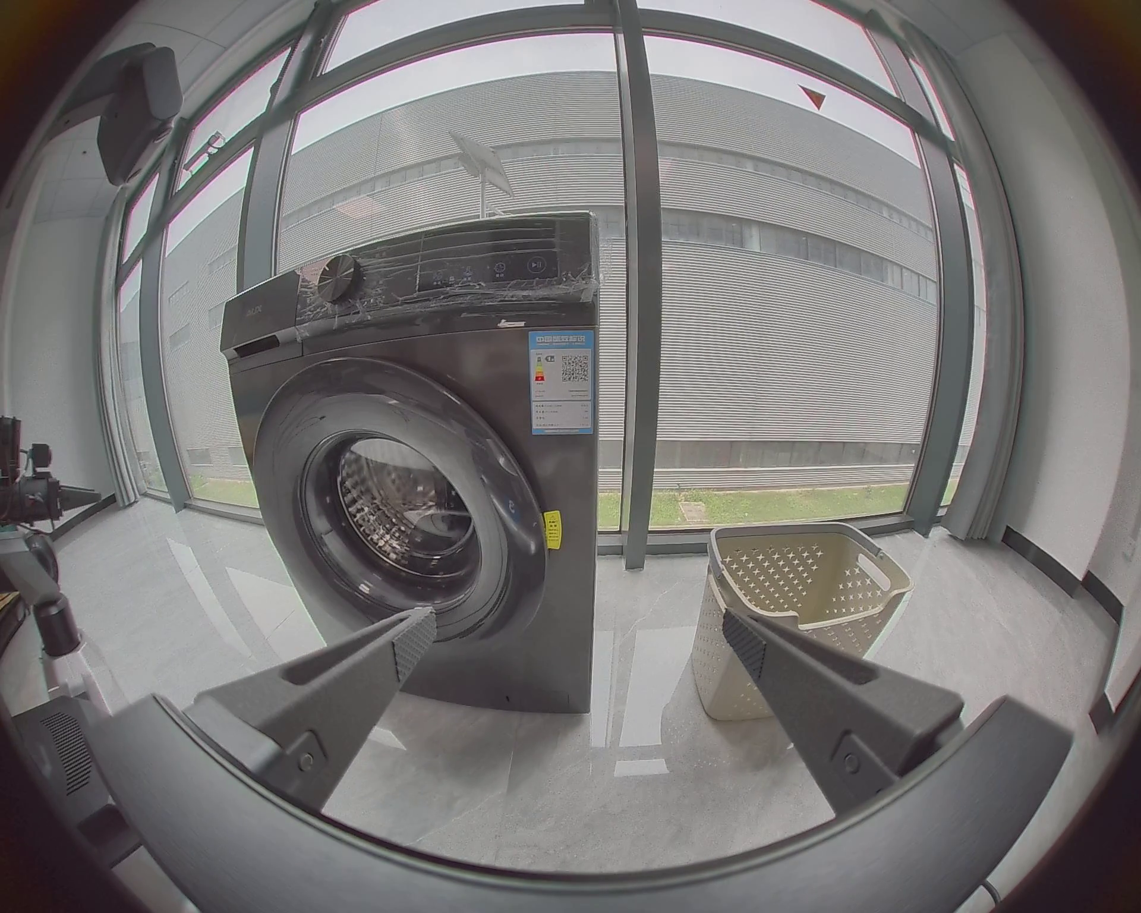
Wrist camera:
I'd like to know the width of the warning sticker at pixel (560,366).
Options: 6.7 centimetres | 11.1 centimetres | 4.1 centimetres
6.7 centimetres
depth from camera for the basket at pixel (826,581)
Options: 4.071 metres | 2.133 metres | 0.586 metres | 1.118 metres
0.586 metres
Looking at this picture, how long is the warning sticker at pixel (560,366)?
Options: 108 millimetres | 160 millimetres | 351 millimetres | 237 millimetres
108 millimetres
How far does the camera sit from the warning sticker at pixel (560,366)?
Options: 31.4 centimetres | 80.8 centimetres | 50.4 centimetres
31.4 centimetres
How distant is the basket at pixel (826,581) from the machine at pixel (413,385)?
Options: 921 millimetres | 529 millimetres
921 millimetres
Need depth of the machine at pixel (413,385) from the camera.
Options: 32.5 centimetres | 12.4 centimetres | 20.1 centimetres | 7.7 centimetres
32.5 centimetres
